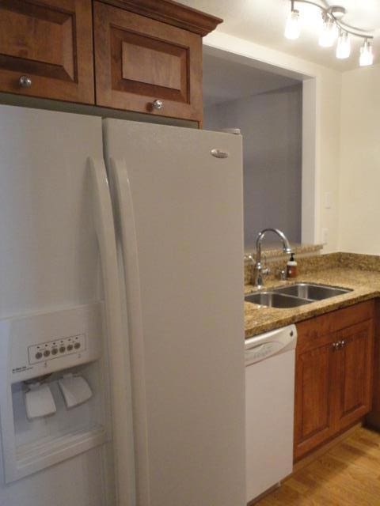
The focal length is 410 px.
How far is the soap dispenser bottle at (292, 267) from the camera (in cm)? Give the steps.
Edges: (292, 253), (291, 278)
Actual size ≈ 16.7 cm
Size in the image = sqrt((292 - 291)^2 + (278 - 253)^2) = 25 px
Depth = focal length * actual size / size in the image = 410 * 16.7 / 25 = 273.9 cm
